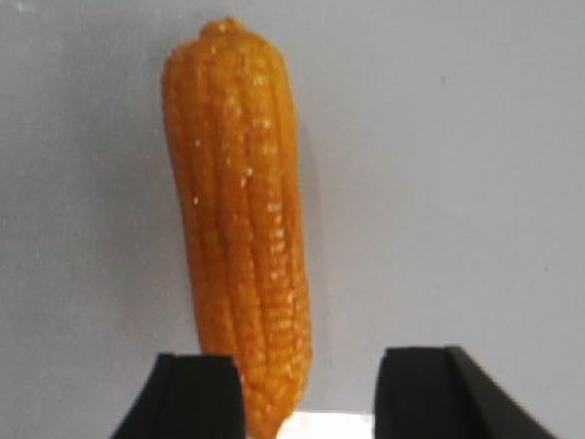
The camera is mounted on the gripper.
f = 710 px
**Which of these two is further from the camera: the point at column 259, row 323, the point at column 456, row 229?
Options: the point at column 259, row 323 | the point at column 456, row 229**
the point at column 456, row 229

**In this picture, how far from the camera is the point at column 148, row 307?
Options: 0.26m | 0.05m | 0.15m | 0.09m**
0.26m

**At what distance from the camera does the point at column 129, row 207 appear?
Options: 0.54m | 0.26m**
0.26m

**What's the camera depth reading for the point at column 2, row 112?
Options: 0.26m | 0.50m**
0.26m

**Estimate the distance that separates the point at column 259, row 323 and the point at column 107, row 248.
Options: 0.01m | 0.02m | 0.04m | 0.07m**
0.07m

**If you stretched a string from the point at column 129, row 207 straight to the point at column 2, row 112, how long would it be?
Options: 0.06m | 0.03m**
0.06m

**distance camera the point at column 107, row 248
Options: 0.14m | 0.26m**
0.26m

